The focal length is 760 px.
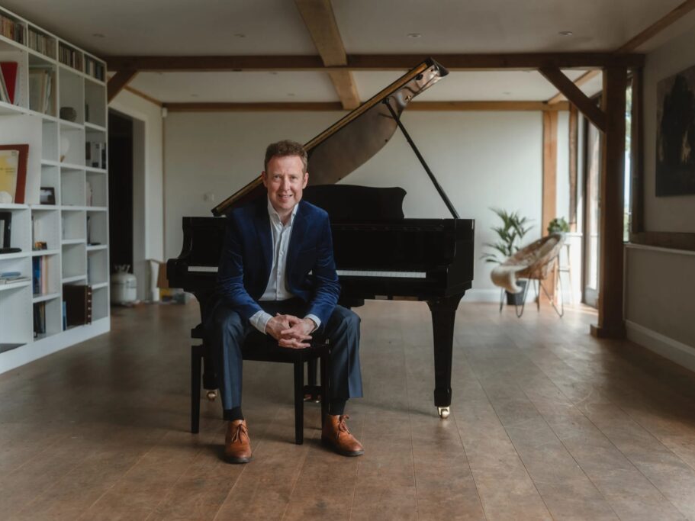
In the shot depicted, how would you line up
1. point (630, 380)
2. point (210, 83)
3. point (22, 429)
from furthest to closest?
point (210, 83), point (630, 380), point (22, 429)

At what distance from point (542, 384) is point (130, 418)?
7.55 ft

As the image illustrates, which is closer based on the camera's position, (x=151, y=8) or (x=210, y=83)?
(x=151, y=8)

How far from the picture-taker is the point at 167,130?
9440 millimetres

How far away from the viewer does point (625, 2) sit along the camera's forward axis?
15.6 ft

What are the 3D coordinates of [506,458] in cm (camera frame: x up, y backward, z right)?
(-78, -300, 63)

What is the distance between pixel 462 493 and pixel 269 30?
4010 millimetres

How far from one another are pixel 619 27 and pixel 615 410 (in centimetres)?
291

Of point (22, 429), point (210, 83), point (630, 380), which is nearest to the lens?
point (22, 429)

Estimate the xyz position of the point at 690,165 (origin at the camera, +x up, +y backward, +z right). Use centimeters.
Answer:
(64, -513, 231)

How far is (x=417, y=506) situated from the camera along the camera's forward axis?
247cm

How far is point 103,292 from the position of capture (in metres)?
6.33

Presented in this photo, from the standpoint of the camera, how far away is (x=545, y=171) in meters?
9.17

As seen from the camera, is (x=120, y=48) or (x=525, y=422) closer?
(x=525, y=422)

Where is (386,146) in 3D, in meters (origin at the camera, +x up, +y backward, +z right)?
(1.41, -9.41, 0.48)

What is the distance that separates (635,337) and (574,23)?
2.48 meters

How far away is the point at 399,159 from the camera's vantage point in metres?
9.36

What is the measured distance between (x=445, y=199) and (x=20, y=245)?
116 inches

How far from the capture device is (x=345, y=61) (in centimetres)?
640

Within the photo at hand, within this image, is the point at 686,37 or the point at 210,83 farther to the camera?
the point at 210,83

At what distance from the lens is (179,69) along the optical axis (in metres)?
6.53

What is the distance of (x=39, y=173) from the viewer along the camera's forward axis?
511cm

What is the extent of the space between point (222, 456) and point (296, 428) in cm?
33
